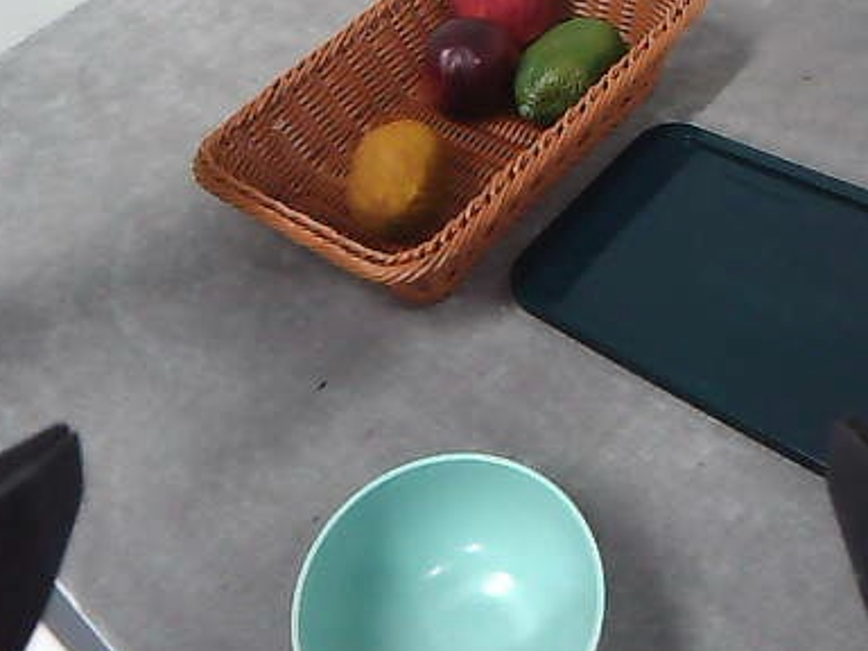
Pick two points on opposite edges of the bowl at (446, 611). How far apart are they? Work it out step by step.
True size ~ 12.0 cm
Edge pixels: (292, 603), (606, 603)
Size in pixels = 606 - 292 = 314 px
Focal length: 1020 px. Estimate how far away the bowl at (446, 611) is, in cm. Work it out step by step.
Distance from the camera = focal length * true size / size in pixels = 1020 * 12.0 / 314 = 39.0 cm
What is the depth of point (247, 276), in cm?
60.5
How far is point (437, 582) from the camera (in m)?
0.433
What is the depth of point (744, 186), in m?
0.572
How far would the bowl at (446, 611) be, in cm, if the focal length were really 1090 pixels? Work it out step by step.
Distance from the camera = focal length * true size / size in pixels = 1090 * 12.0 / 314 = 41.7 cm
